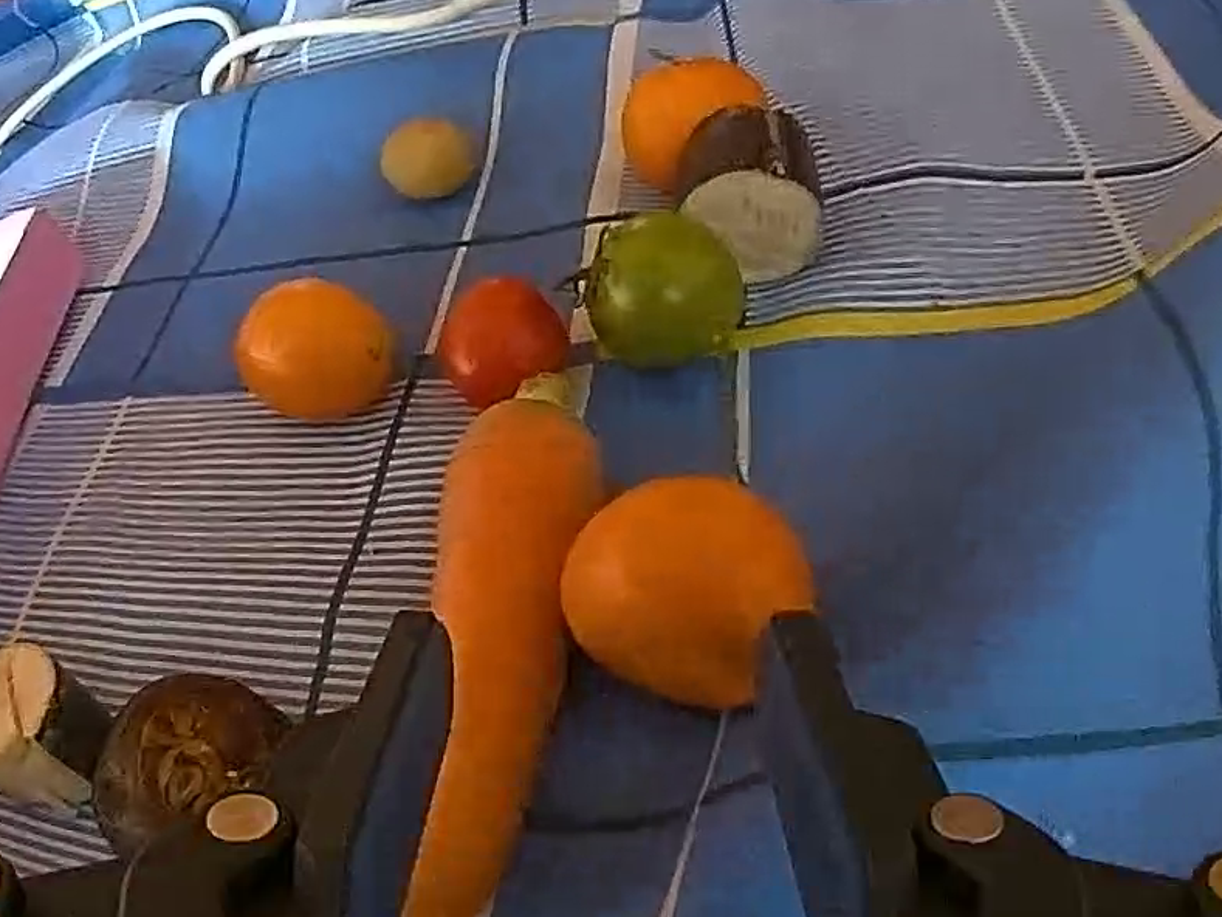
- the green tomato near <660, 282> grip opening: 1.3 inches.
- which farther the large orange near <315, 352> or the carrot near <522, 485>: The large orange.
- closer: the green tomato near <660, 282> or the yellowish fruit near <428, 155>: The green tomato.
